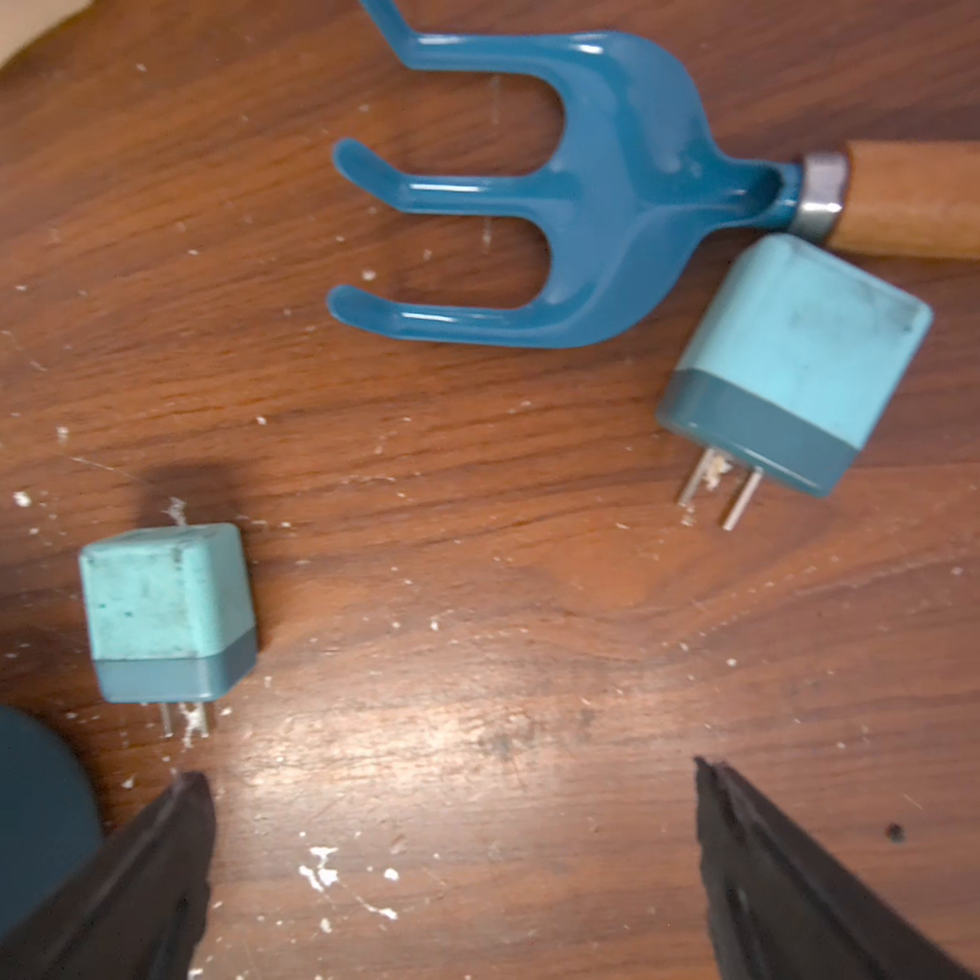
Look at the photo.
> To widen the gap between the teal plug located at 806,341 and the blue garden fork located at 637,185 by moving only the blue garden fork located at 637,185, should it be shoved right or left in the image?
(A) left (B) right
(A) left
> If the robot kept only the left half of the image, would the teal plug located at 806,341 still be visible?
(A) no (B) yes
(A) no
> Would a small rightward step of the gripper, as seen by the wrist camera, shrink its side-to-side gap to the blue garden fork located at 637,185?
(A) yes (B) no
(A) yes
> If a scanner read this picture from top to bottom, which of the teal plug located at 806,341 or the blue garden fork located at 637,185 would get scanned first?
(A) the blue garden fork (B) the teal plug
(A) the blue garden fork
